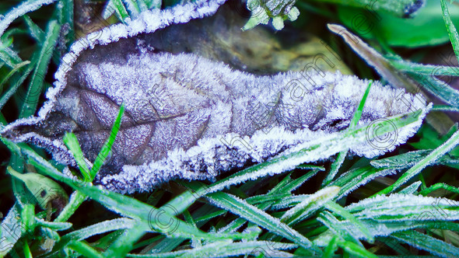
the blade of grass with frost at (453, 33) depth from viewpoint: 4.3 inches
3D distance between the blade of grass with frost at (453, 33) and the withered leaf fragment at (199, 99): 1.8 inches
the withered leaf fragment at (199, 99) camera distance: 4.3 inches
